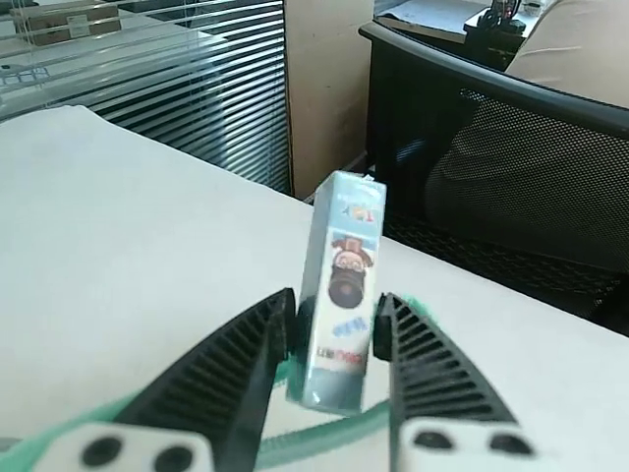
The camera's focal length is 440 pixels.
Query: Please tell me the depth of the eraser box at (343, 285) as seen from the camera. (in centimetres)
Result: Roughly 13.0 centimetres.
Query: What's the depth to pixel (154, 19) in centimetres?
Result: Roughly 82.0 centimetres.
Query: depth from camera for pixel (43, 326)
(in centimetres)
Result: Roughly 37.1 centimetres.
Query: How far away from the viewer does pixel (533, 103) sit in centimetres?
Result: Roughly 44.2 centimetres.
Query: Does pixel (368, 227) sit beyond the 30 centimetres mark from the camera?
Result: No.
Query: Next: pixel (557, 60) or pixel (518, 106), which is closer to the camera?
Result: Pixel (518, 106).
